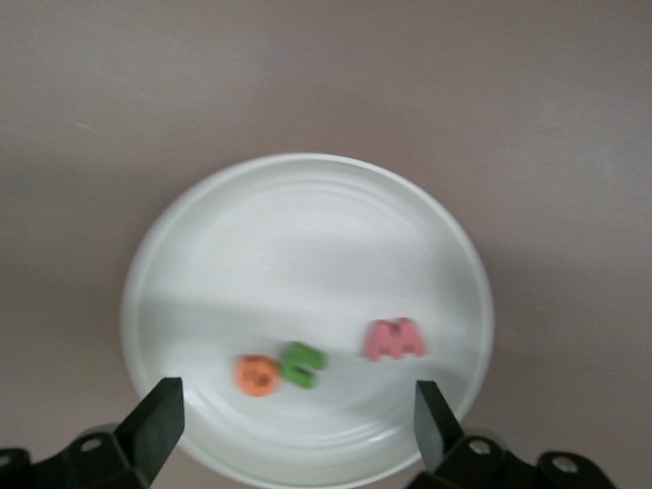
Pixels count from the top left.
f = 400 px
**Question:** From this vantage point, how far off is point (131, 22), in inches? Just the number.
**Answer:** 8.1

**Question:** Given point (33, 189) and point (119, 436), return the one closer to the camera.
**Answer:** point (119, 436)

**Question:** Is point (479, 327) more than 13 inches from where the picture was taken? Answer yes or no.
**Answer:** No.

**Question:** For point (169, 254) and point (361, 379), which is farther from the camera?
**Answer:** point (361, 379)

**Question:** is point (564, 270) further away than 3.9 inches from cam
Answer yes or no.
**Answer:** Yes.

